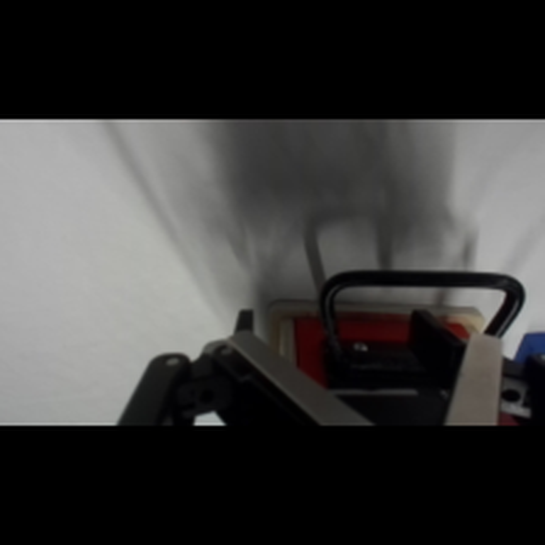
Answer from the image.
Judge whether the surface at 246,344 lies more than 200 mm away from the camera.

no

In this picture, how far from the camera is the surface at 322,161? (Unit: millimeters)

The surface at 322,161 appears at a camera distance of 162 mm.

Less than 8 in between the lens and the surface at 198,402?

yes

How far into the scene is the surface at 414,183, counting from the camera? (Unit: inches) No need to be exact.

The surface at 414,183 appears at a camera distance of 7 in.

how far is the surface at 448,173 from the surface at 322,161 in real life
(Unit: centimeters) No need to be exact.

In the real scene, the surface at 322,161 and the surface at 448,173 are separated by 7 cm, point to point.

